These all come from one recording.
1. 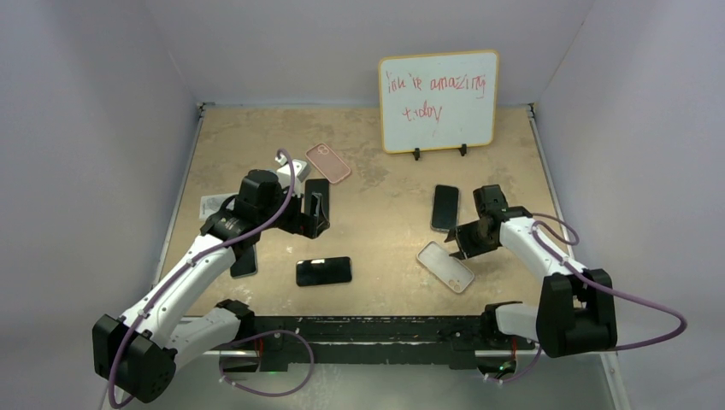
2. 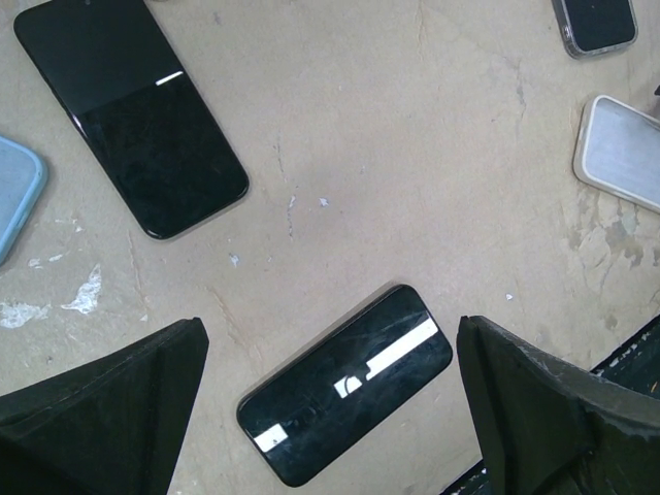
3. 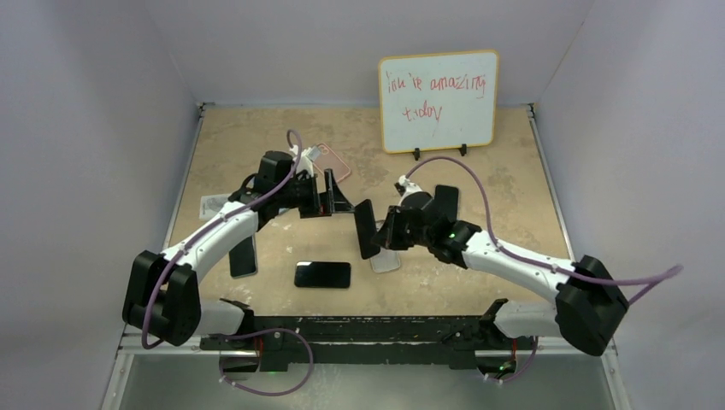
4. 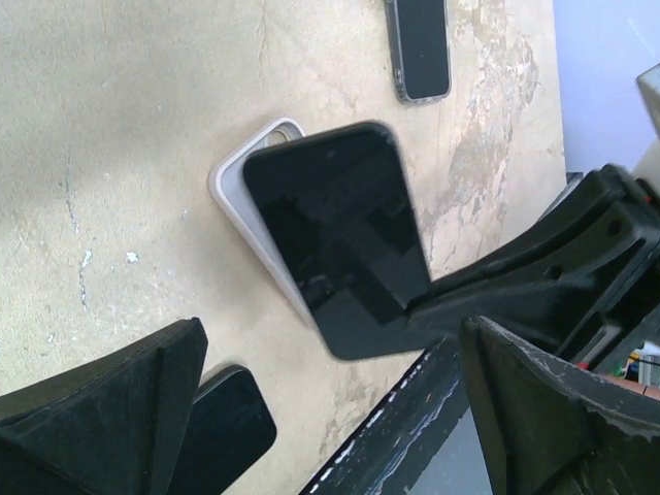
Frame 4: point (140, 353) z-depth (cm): 10.8
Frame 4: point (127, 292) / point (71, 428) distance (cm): 17.3
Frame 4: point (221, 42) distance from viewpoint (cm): 26.3
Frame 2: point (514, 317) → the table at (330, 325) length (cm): 15.0
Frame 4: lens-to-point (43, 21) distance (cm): 20.5
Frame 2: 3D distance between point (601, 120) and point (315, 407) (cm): 33.2
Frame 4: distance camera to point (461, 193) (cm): 46.5
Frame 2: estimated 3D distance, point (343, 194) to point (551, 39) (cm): 22.6
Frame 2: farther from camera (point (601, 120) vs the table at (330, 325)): point (601, 120)
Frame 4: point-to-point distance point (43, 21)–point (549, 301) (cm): 26.9
